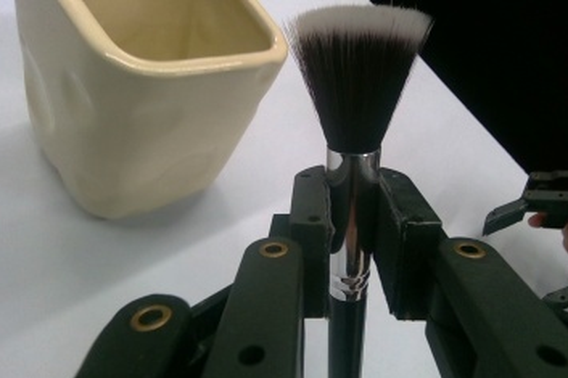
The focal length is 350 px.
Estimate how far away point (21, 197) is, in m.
0.168
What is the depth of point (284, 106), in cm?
30.4
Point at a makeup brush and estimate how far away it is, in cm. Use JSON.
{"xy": [353, 103], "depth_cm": 8.1}
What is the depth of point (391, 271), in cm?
8.4
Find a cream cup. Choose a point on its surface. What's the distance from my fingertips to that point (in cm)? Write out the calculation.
Where the fingertips would meet: pixel (344, 199), depth ≈ 11.2 cm
Cream cup: pixel (142, 121), depth ≈ 12.0 cm
Forward = object depth − fingertip depth = 12.0 − 11.2 = 0.8 cm
Right of the fingertips ≈ -6.9 cm
Down from the fingertips ≈ -2.7 cm
Distance = √(forward² + right² + down²) = √(0.8² + (-6.9)² + (-2.7)²) = 7.5 cm
